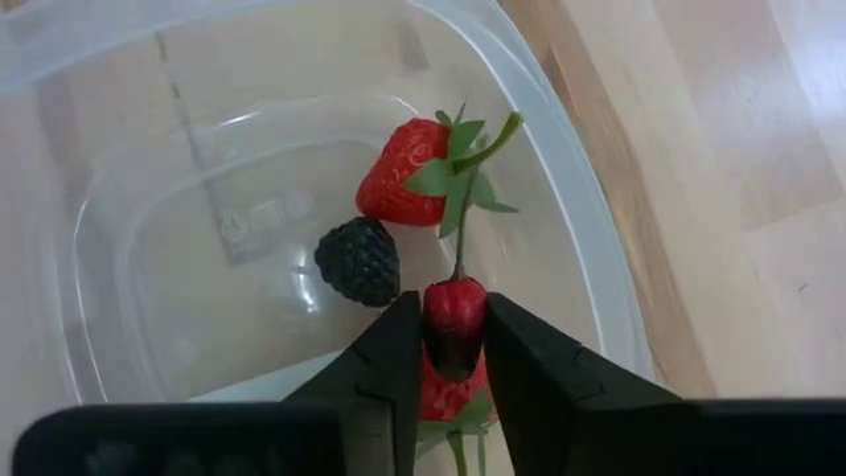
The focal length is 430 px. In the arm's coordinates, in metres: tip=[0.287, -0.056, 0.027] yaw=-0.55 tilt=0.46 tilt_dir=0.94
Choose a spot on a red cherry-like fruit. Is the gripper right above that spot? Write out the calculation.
Red cherry-like fruit: at (452, 321)
Going straight down, the gripper lands at: (461, 309)
Gap right in the image ≈ -0.005 m
Gap up in the image ≈ -0.002 m
Image right, in the arm's axes = (cos(yaw), sin(yaw)) = (cos(-0.55), sin(-0.55)) = (0.853, -0.523)
Image up, in the arm's axes = (-sin(yaw), cos(yaw)) = (0.523, 0.853)
Move = gap right × image right + gap up × image up = -0.005 × (0.853, -0.523) + (-0.002) × (0.523, 0.853) = (-0.005, 0.001) m
New position = tip + move = (0.287, -0.056) + (-0.005, 0.001) = (0.282, -0.055) m
Length of the move = √((-0.005)² + 0.001²) = 0.005 m
Lined up (within 0.02 m)? 0.005 < 0.02, so yes
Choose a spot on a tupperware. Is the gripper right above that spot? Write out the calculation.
Tupperware: at (582, 283)
Going straight down, the gripper lands at: (461, 309)
Gap right in the image ≈ 0.048 m
Gap up in the image ≈ 0.005 m
Image right, in the arm's axes = (cos(yaw), sin(yaw)) = (cos(-0.55), sin(-0.55)) = (0.853, -0.523)
Image up, in the arm's axes = (-sin(yaw), cos(yaw)) = (0.523, 0.853)
Move = gap right × image right + gap up × image up = 0.048 × (0.853, -0.523) + 0.005 × (0.523, 0.853) = (0.044, -0.021) m
New position = tip + move = (0.287, -0.056) + (0.044, -0.021) = (0.331, -0.077) m
Length of the move = √(0.044² + (-0.021)²) = 0.049 m
Lined up (within 0.02 m)? 0.049 ≥ 0.02, so no
